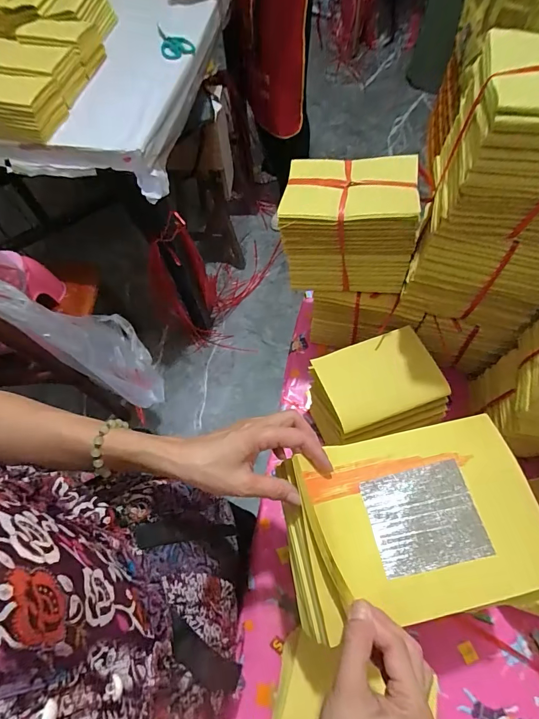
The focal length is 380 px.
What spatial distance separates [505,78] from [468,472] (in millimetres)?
353

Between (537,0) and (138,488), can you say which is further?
(537,0)

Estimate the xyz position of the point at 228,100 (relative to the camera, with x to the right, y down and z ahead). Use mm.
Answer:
(-161, -1018, 1520)

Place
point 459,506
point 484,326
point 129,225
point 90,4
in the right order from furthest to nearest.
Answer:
point 129,225
point 90,4
point 484,326
point 459,506

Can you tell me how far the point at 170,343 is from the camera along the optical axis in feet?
5.04

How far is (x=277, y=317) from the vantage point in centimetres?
160.7

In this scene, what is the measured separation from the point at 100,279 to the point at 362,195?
4.937 ft

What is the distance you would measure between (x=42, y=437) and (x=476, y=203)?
18.35 inches

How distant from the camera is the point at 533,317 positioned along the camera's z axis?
0.49 meters

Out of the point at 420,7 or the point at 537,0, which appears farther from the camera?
the point at 420,7

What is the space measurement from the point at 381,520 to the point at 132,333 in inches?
37.15

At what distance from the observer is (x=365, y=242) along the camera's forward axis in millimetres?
474

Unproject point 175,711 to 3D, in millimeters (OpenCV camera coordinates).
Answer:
(-79, 296, 314)

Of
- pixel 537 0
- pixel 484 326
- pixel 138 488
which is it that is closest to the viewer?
pixel 138 488

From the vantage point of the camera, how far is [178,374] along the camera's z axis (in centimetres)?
152.3

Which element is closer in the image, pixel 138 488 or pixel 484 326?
pixel 138 488

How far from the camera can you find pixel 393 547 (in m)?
0.35

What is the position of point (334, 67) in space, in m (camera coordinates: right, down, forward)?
(0.355, -1.588, 2.107)

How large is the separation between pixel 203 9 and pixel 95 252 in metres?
0.92

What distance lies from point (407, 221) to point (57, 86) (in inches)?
36.62

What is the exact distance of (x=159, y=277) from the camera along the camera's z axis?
142.6 centimetres

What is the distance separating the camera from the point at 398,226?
445 mm

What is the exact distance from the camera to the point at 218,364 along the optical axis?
5.039 feet
